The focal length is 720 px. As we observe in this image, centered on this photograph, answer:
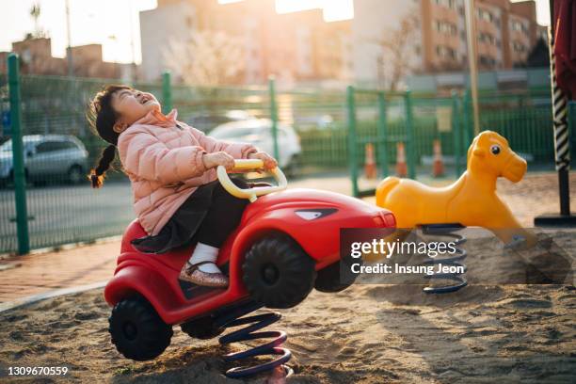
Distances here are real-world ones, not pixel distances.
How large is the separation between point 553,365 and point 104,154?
257 centimetres

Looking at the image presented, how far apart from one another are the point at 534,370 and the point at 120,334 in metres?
2.03

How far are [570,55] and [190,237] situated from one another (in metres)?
5.05

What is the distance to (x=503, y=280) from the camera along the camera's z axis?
5562 millimetres

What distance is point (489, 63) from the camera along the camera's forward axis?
66.2 feet

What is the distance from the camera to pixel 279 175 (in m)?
3.79

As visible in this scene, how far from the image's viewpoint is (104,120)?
381 centimetres

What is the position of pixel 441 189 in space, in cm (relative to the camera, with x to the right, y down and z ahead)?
(133, -2, 623)

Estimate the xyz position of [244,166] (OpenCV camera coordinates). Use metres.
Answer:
(-0.21, -0.13, 3.49)

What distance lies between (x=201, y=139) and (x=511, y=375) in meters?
2.01

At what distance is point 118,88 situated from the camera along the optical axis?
384 cm

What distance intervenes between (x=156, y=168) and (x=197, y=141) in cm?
54

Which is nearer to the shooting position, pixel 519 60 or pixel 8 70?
pixel 8 70

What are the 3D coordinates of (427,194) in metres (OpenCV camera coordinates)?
(1.19, 0.02, 6.13)

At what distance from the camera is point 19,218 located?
29.0ft

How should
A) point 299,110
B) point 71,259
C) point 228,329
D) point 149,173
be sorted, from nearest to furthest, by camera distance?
point 149,173, point 228,329, point 71,259, point 299,110

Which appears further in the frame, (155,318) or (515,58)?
(515,58)

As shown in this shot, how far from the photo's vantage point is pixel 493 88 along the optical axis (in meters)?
25.8

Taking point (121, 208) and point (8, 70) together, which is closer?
point (8, 70)

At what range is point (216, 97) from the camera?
39.4 feet

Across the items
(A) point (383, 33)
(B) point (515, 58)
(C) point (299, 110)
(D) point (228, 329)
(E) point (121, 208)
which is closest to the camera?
(D) point (228, 329)

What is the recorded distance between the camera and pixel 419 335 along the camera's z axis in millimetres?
4344

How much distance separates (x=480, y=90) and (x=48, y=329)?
24.6m
